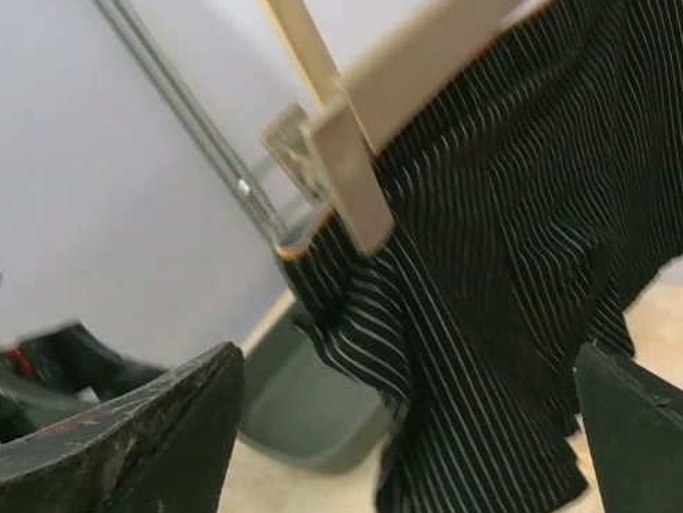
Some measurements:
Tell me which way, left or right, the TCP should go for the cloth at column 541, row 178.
Right.
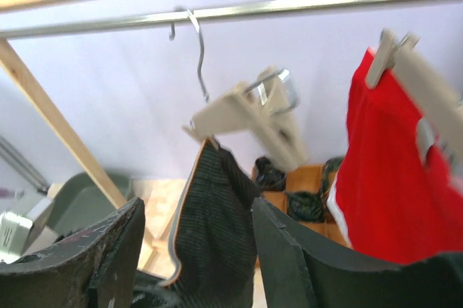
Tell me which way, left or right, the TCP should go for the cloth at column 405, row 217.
Right.
